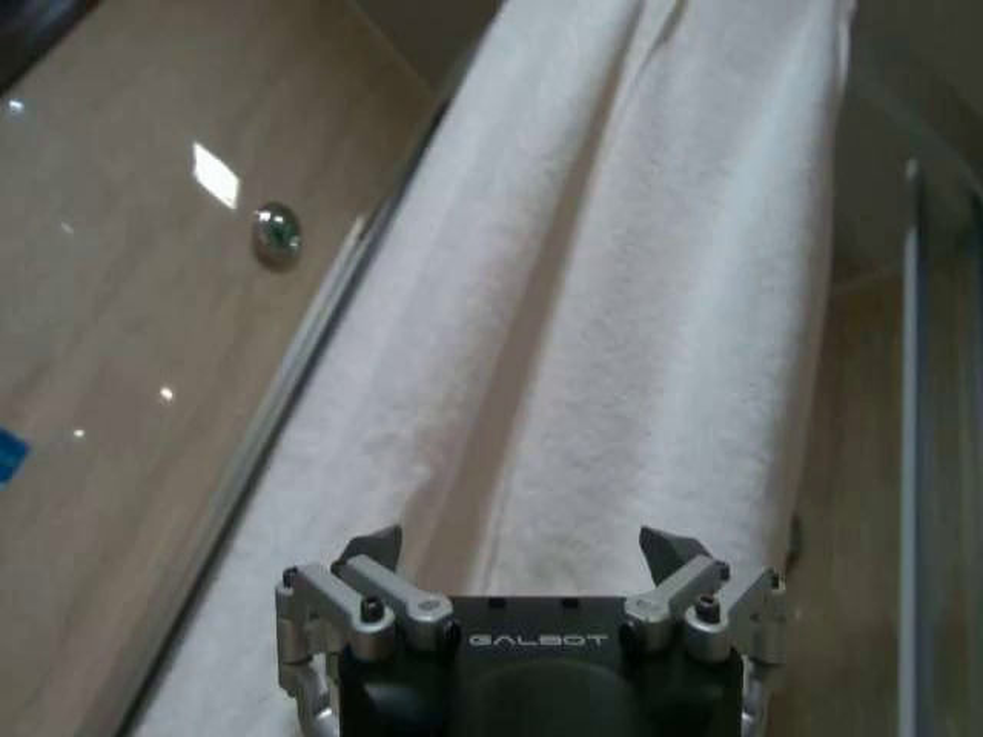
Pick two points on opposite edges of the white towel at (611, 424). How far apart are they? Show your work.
Physical size ≈ 32.4 cm
Opposite edges: (357, 298), (790, 513)
Size in the image = sqrt((790 - 357)^2 + (513 - 298)^2) = 483 px
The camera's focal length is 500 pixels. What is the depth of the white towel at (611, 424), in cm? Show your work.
Depth = focal length * physical size / size in the image = 500 * 32.4 / 483 = 33.5 cm
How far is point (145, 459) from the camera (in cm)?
80.3
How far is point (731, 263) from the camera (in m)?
0.352
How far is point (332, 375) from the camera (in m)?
0.374
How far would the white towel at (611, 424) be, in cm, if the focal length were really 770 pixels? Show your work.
Depth = focal length * physical size / size in the image = 770 * 32.4 / 483 = 51.7 cm
